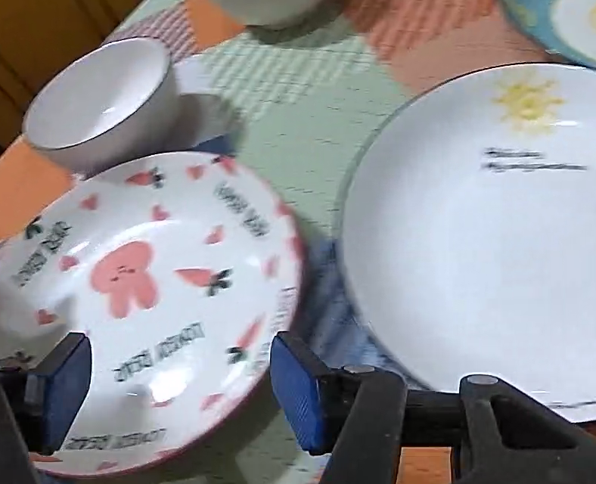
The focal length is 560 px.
Which of these is closer to the viewer: the spot at pixel (545, 188) or the spot at pixel (283, 448)? Format: JSON
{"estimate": "spot at pixel (283, 448)"}

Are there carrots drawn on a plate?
Yes, on the left plate.

What's the distance to the spot at pixel (363, 421) from the camera position, in m? Roughly is fine. Format: JSON
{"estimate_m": 0.08}

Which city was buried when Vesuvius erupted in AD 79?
Pompeii

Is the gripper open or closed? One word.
Open

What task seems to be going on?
The gripper seems to be handling or arranging dishes on a table.

I need the depth offset of the spot at pixel (141, 173) relative to the sun plate near (543, 240), please. I need it in m. Roughly is fine. Format: JSON
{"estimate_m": 0.08}

I need to know which of the spot at pixel (197, 296) and the spot at pixel (444, 341) is farther from the camera. Format: JSON
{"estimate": "spot at pixel (197, 296)"}

